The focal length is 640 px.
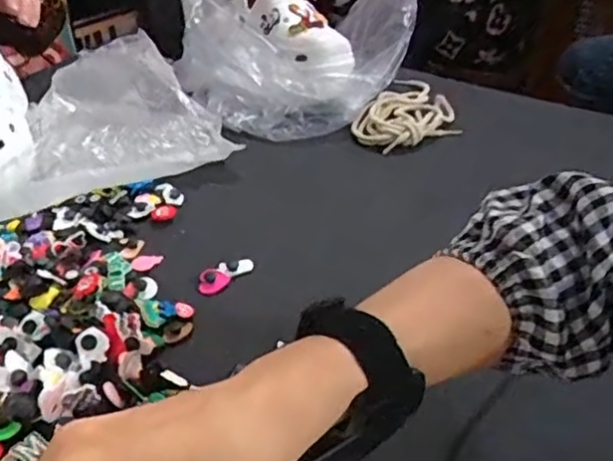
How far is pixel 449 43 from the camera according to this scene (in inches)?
63.04

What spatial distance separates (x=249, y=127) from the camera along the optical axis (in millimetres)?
766

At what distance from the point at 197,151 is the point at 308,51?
19.2cm

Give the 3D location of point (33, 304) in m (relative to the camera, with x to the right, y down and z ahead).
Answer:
(-0.230, 0.062, 0.529)

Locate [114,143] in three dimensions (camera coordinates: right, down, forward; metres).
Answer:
(-0.200, -0.090, 0.664)

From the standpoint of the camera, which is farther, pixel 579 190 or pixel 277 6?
pixel 277 6

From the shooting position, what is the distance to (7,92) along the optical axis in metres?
0.71

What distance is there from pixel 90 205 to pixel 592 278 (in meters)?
0.49

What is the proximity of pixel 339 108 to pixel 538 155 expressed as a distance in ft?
0.76

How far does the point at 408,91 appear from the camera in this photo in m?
0.82

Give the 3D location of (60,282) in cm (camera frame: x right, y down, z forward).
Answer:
(-21.2, 4.4, 54.2)

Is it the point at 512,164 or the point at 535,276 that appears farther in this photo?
the point at 512,164

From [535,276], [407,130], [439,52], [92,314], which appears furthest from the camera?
[439,52]

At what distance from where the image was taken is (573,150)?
2.445 ft

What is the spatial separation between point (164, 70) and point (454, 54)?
102.4 centimetres

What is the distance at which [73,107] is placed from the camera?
30.71 inches

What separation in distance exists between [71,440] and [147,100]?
0.61 metres

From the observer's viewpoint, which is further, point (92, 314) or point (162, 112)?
point (162, 112)

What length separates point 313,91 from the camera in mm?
752

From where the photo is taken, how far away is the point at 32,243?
1.965 ft

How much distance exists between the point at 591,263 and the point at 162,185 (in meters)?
0.46

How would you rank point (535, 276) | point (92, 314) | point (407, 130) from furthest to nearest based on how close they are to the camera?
1. point (407, 130)
2. point (92, 314)
3. point (535, 276)

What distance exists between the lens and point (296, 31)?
2.562ft
